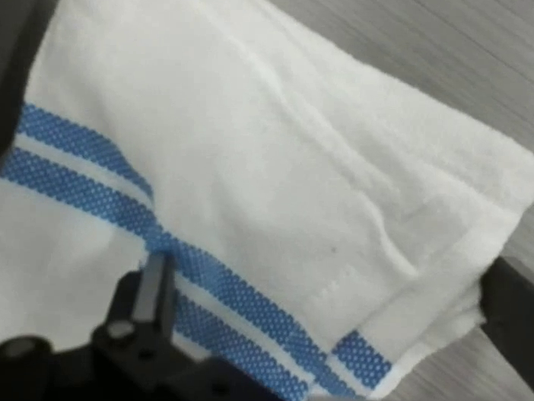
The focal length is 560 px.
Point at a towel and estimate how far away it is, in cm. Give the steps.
Location: (223, 147)
Endpoints: (5, 159), (416, 363)
Span in the image = √((416 - 5)² + (363 - 159)²) = 459 px
Actual span ≈ 13.2 cm
Distance = focal length · actual span / span in the image = 560 · 13.2 / 459 = 16.1 cm
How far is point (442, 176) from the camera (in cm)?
14.8
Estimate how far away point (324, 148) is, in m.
0.149
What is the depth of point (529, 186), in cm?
15.0
